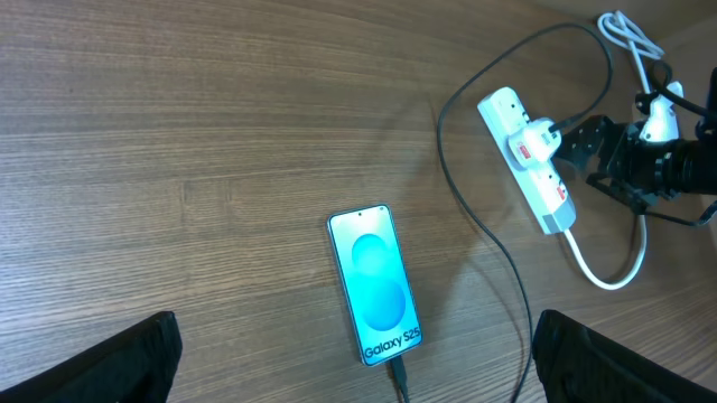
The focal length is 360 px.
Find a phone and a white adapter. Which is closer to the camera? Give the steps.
Phone: at (362, 228), depth ≈ 36.0 cm
White adapter: at (527, 141), depth ≈ 43.9 cm
Comparison: 36.0 < 43.9
Answer: phone
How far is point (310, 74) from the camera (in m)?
0.379
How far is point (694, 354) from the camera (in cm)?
60.7
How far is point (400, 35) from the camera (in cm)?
44.8
